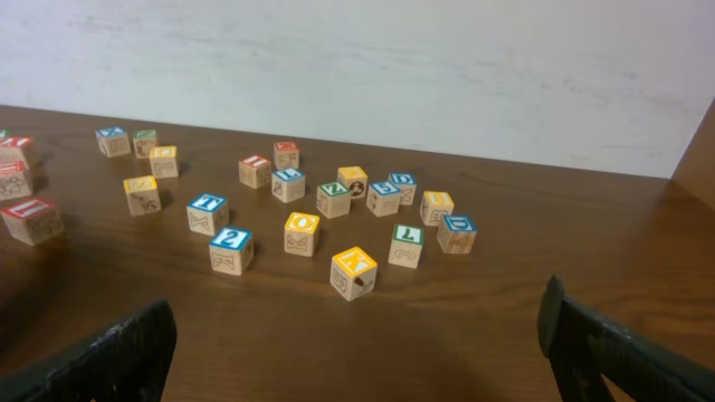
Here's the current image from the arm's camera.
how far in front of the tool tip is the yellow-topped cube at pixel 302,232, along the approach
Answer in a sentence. The approach depth from the fingertips to the yellow-topped cube at pixel 302,232 is about 23.3 centimetres.
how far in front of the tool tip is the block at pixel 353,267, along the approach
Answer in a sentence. The approach depth from the fingertips to the block at pixel 353,267 is about 18.8 centimetres.
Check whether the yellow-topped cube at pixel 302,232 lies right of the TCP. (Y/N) N
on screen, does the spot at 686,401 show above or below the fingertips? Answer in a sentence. In the picture, the spot at 686,401 is below the fingertips.
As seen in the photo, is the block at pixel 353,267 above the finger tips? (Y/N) Y.
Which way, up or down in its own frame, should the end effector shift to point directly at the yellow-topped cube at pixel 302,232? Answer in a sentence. In the gripper's own frame, the vertical direction toward the yellow-topped cube at pixel 302,232 is down.
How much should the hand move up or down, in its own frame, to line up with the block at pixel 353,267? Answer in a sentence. For the arm to point straight at the block at pixel 353,267, its up/down shift in the tool frame is 11.1 centimetres down.
